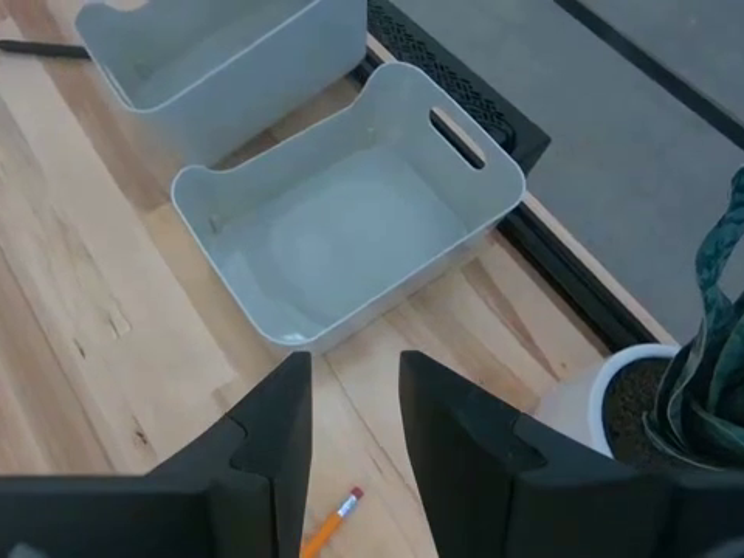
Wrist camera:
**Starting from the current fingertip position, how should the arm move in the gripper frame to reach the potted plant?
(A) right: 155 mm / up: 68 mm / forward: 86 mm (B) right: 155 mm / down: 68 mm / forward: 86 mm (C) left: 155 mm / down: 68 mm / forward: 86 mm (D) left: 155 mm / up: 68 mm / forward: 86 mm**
B

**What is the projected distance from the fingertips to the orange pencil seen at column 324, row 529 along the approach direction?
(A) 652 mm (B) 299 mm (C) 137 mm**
C

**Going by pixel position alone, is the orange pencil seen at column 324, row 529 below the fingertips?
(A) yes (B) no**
A

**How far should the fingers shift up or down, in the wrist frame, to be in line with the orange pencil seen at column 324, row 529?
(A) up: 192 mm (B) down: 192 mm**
B

